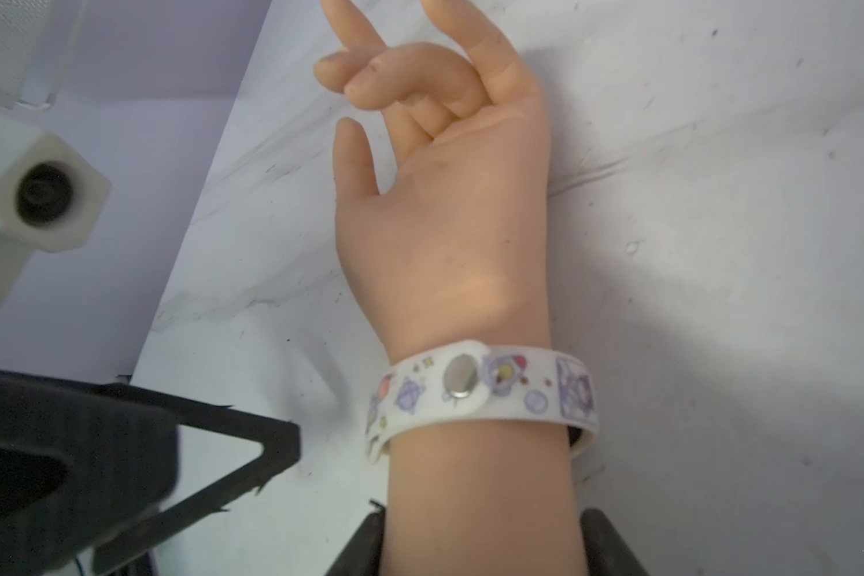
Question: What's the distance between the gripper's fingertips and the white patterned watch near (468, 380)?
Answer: The gap between the jaw tips and the white patterned watch near (468, 380) is about 4.1 centimeters.

